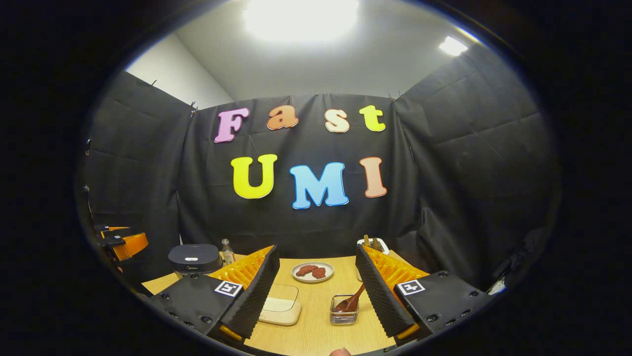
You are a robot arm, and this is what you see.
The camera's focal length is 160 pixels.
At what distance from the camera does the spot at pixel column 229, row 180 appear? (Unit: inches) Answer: 40.6
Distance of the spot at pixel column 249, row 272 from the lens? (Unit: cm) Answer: 8.6
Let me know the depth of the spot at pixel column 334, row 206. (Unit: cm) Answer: 101.2
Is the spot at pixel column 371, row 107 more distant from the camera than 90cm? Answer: yep
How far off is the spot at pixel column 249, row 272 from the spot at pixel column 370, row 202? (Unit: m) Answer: 1.023
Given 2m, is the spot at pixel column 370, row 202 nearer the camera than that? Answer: yep
